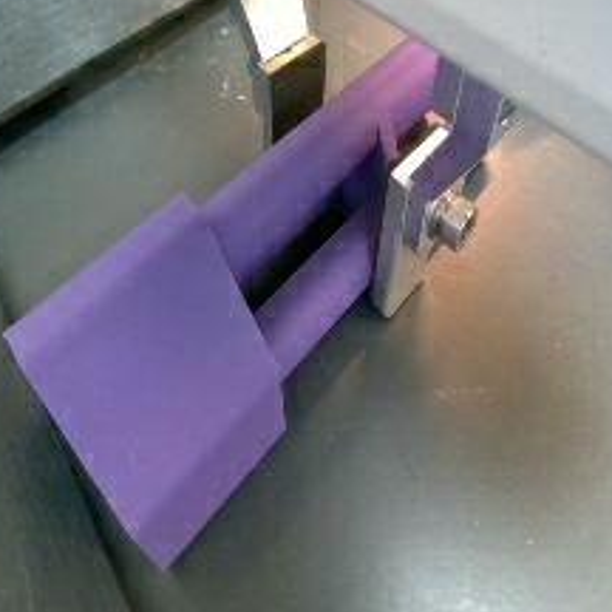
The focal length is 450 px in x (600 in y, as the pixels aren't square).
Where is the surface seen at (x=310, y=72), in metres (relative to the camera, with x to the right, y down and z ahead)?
(0.001, -0.057, 0.144)

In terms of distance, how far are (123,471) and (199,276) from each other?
3.5 cm

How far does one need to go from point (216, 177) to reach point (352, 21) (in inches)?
3.76

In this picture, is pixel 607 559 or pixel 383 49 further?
pixel 383 49

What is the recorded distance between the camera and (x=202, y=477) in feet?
0.334

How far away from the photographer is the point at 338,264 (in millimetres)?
134

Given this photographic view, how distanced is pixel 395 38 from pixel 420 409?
0.140 metres

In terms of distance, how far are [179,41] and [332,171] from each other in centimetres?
12.5

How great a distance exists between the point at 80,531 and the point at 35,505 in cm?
1.1

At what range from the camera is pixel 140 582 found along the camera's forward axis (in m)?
0.108

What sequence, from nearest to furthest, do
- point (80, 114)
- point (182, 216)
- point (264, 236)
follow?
1. point (182, 216)
2. point (264, 236)
3. point (80, 114)

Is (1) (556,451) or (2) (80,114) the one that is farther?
(2) (80,114)

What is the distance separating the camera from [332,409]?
0.126 m

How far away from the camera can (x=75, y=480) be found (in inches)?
4.69

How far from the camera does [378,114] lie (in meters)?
0.135

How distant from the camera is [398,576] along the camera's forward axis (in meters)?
0.106

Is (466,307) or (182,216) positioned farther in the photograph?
(466,307)

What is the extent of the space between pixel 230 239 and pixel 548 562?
9.9 cm

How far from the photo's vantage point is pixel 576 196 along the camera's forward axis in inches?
6.18

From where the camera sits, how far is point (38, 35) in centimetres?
18.3

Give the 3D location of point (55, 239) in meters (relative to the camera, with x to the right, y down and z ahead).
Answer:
(-0.090, -0.018, 0.160)

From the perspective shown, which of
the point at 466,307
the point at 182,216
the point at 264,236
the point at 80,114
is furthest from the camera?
the point at 80,114

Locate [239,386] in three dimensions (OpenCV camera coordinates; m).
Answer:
(-0.015, 0.014, 0.102)
